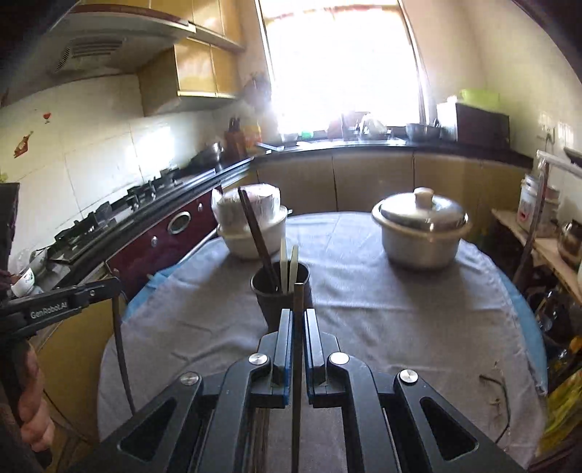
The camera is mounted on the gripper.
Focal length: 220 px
Q1. From the spot at 250,364, how far is the spot at 162,298 (cm)?
A1. That's roughly 49.6 centimetres.

Q2. Does the spot at 250,364 sit beyond the 16 centimetres mark from the camera?
A2. No

Q3. Please give distance of the spot at 309,190 from the spot at 421,375. Measure in cm.
A3. Roughly 108.7 centimetres in a straight line.

Q4. Measure how far the spot at 222,317 and the spot at 435,281 are from each other. Measure in cm.
A4. Looks like 41.5 centimetres.

Q5. 53 centimetres: is the spot at 435,281 farther than that from the camera?
A5. No

